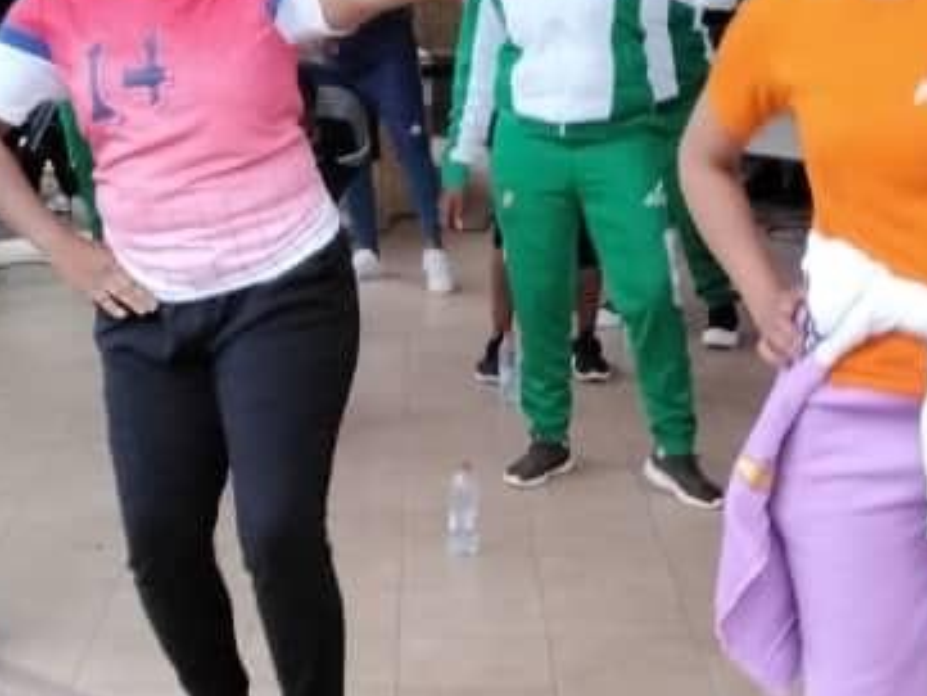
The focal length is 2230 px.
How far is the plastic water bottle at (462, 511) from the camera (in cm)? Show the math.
Edge pixels: (462, 464), (462, 557)
True span ≈ 25.1 cm
Span in pixels = 557 - 464 = 93 px
Depth = focal length × true span / span in pixels = 2230 × 25.1 / 93 = 601.9 cm
